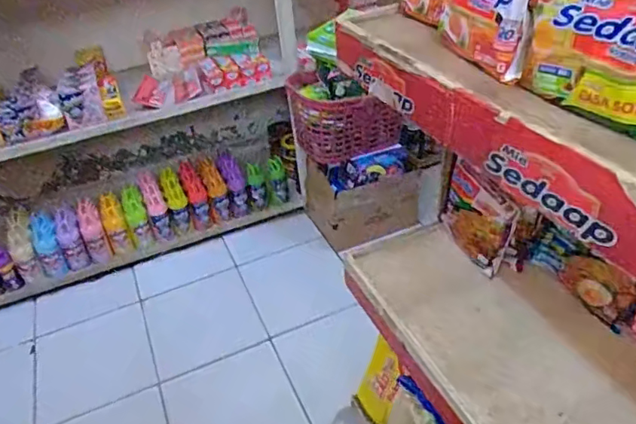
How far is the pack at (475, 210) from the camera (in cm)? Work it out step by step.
Edges: (457, 159), (492, 276)
Actual span: about 19.3 cm
Apparent span = sqrt((492 - 457)^2 + (276 - 159)^2) = 122 px
Focal length: about 520 px
Depth = focal length * actual span / apparent span = 520 * 19.3 / 122 = 82.3 cm
